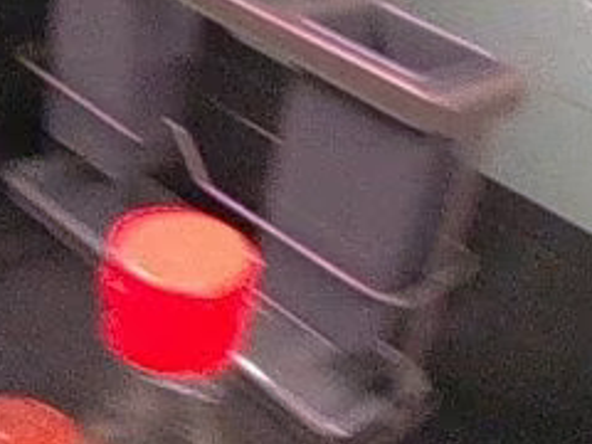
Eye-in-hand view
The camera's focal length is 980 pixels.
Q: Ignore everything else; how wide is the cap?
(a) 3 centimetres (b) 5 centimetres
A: a
